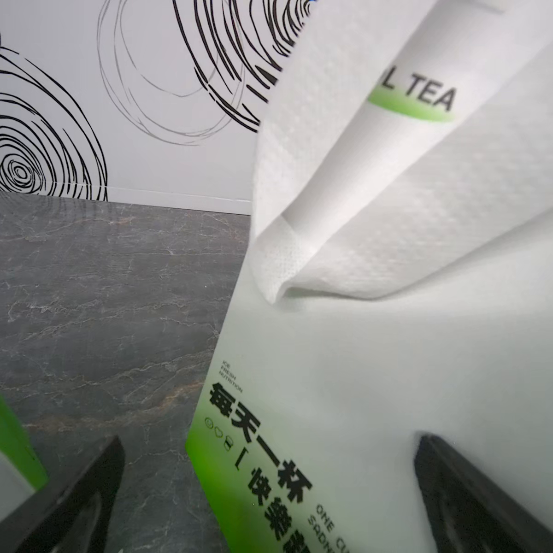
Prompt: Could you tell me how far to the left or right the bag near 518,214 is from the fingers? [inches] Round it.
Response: right by 2

